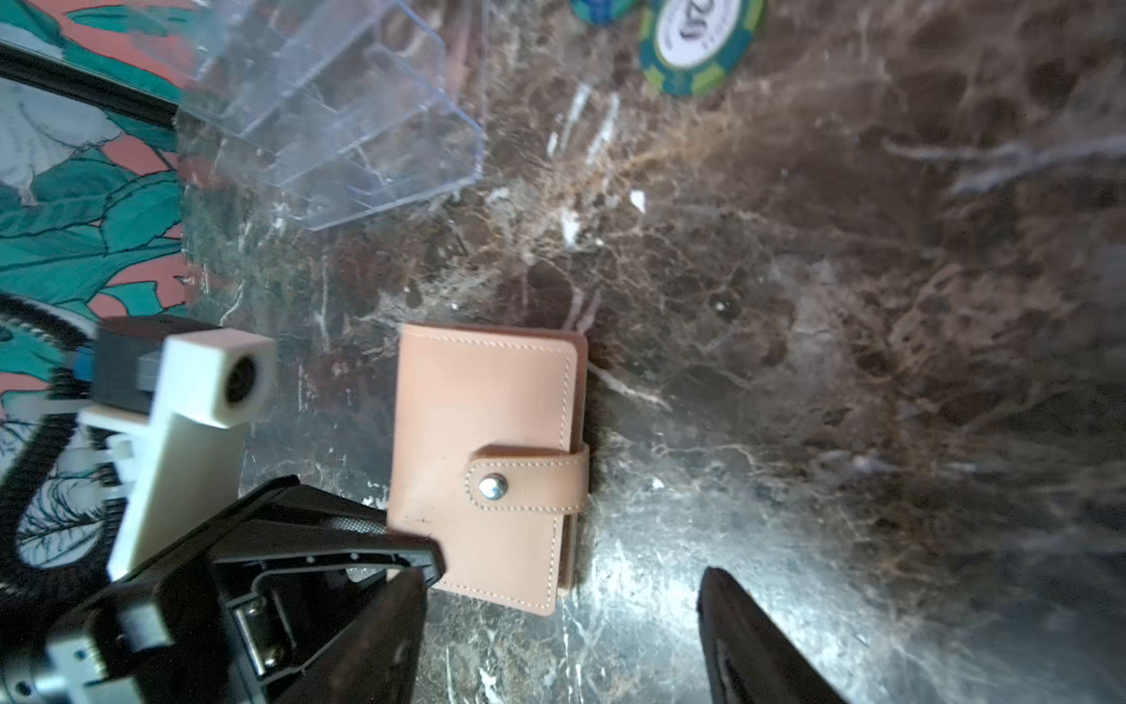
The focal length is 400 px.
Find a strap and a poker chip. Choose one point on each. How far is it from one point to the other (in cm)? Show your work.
Strap: pixel (545, 480), depth ≈ 14.0 cm
Poker chip: pixel (698, 35), depth ≈ 12.6 cm
Offset in the image plane ≈ 14.6 cm
Depth offset = 14.0 - 12.6 = 1.4 cm
Total distance = √(offset in the image plane² + depth offset²) = √(14.6² + 1.4²) = 14.7 cm
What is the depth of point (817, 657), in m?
0.114
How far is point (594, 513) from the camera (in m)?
0.160
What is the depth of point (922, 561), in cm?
10.0
